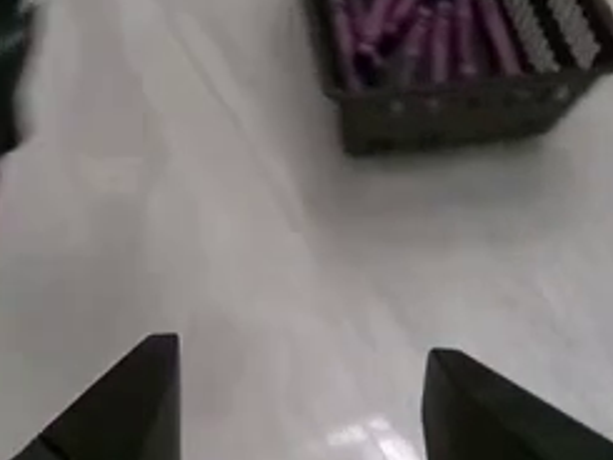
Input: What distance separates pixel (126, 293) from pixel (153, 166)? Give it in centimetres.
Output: 6.2 centimetres
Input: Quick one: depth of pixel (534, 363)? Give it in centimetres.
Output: 29.7 centimetres
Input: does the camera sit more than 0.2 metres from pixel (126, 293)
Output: yep
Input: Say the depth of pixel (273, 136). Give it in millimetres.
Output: 351 millimetres
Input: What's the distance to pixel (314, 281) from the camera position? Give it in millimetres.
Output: 312 millimetres
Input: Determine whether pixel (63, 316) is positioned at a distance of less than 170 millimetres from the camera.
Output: nope
